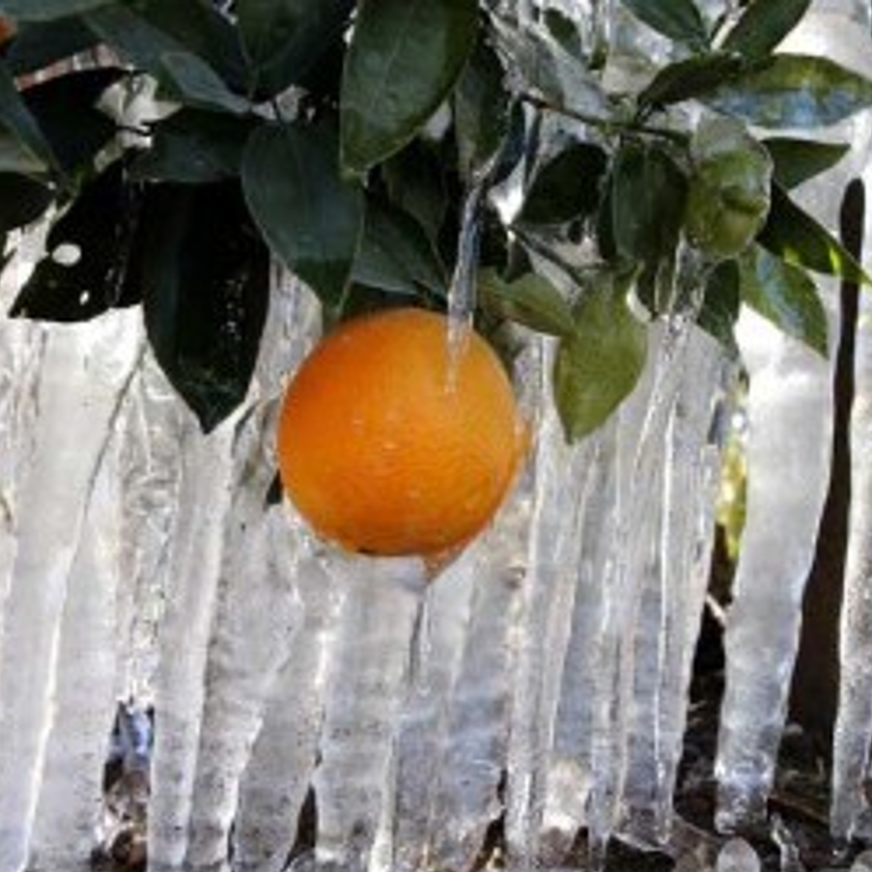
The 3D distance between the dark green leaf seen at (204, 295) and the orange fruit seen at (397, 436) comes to 7.3 cm.
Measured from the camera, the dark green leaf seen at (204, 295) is 88.5 cm away.
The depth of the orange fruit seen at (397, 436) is 86.9 cm.
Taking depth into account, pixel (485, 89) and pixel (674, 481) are 42.7 cm apart.
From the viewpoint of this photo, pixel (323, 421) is 88.4 cm away.
